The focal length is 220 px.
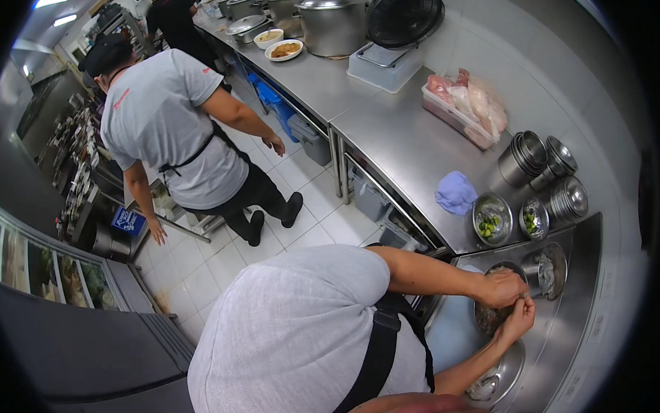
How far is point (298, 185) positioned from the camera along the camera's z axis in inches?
66.76

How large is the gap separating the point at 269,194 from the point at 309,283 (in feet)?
3.296

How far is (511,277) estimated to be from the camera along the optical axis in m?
0.328

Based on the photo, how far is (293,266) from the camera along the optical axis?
18.2cm

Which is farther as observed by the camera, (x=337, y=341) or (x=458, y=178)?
(x=458, y=178)

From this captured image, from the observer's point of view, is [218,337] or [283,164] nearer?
[218,337]

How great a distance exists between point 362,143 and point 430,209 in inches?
13.54

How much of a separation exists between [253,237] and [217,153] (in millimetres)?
1040

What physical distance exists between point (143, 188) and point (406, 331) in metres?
0.984

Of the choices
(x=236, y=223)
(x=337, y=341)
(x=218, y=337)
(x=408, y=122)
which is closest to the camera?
(x=218, y=337)

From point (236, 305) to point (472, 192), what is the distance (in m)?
0.748

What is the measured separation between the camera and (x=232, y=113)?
22.40 inches

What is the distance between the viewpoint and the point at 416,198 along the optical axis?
2.195ft

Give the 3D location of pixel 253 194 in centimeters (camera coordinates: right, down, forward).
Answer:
(-36.2, -5.6, 101.2)

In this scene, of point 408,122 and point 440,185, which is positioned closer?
point 440,185

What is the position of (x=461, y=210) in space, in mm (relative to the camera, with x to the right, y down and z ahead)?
(433, 16, 640)

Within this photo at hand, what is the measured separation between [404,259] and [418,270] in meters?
0.035

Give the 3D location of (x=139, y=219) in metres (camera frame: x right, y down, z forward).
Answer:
(-1.745, 0.139, 1.482)

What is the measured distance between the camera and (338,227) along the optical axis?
1.563 meters

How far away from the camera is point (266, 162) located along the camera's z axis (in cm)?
182.4

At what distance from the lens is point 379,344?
0.161 m

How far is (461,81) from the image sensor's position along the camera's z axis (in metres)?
0.663

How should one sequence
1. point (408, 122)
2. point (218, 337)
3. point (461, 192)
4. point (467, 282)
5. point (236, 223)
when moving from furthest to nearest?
point (236, 223)
point (408, 122)
point (461, 192)
point (467, 282)
point (218, 337)
